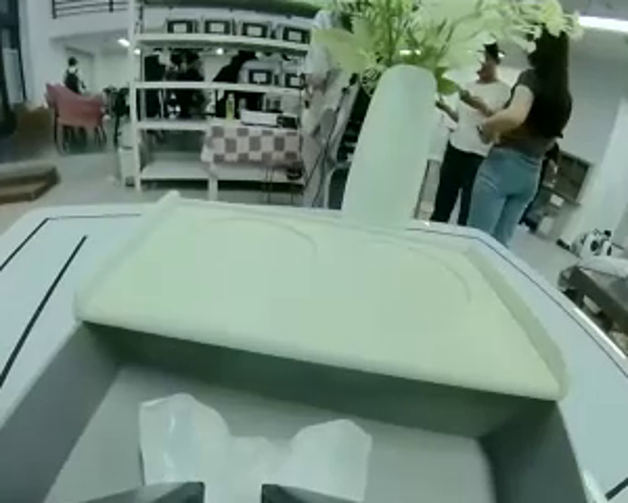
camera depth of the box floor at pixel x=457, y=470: 15 cm
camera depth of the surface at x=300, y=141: 181 cm
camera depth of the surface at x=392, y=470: 14 cm
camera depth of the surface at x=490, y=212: 158 cm
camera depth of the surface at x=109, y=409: 12 cm
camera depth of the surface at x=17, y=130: 338 cm
